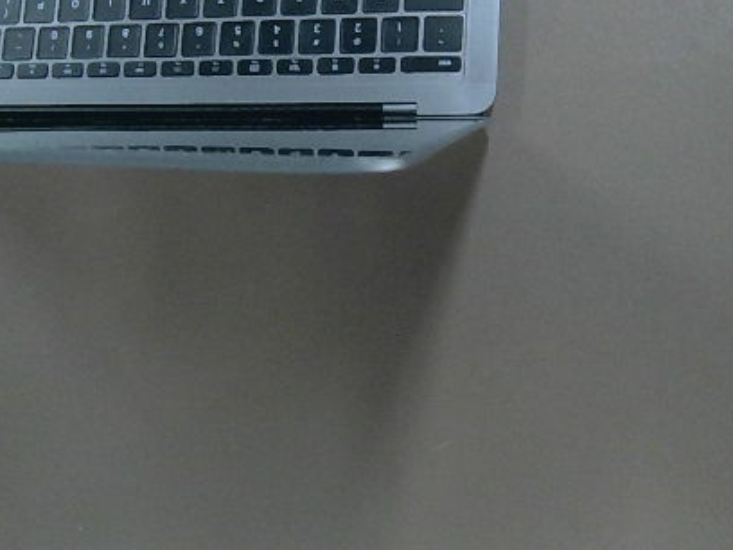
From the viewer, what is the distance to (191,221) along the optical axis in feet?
1.257

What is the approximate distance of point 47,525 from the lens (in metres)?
0.383

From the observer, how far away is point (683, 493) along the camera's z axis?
1.065 ft

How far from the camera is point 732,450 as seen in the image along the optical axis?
0.322 m

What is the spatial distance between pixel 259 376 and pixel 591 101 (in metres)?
0.186

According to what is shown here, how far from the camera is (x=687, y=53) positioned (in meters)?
0.341

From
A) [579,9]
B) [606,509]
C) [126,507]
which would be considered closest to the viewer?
[606,509]

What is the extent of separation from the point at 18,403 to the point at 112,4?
0.634 ft

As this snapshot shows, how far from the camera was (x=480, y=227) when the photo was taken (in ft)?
1.158

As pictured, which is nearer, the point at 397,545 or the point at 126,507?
the point at 397,545

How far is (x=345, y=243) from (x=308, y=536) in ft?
0.410

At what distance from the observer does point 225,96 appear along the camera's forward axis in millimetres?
377

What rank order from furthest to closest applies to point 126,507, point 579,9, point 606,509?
point 126,507 > point 579,9 > point 606,509

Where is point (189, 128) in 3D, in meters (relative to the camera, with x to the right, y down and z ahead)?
(-0.081, -0.067, 0.379)

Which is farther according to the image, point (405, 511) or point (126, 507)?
point (126, 507)

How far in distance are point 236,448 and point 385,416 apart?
0.223ft

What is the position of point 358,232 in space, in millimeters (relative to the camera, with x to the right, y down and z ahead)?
(-4, -19, 365)

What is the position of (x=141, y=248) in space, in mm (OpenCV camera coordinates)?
(-105, -12, 387)

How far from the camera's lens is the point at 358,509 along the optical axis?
352mm

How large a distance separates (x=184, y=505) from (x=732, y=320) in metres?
0.242

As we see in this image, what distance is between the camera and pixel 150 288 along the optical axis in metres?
0.384

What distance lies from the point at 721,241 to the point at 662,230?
0.023 m

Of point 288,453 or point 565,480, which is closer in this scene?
point 565,480
